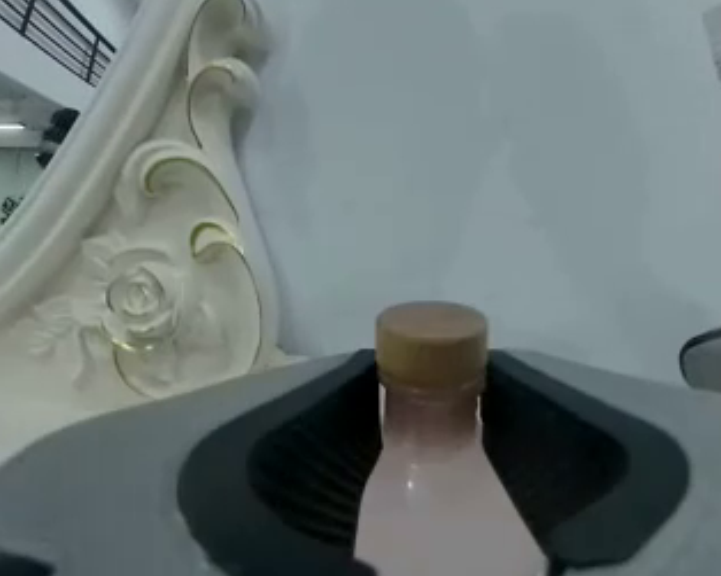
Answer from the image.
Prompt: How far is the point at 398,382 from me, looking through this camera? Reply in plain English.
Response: Depth: 11.1 centimeters.

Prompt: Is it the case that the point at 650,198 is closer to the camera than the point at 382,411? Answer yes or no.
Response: no

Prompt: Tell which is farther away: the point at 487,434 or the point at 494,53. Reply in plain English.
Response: I'd go with the point at 494,53.

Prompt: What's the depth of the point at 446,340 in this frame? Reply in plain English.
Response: Roughly 10.2 centimeters from the viewpoint.

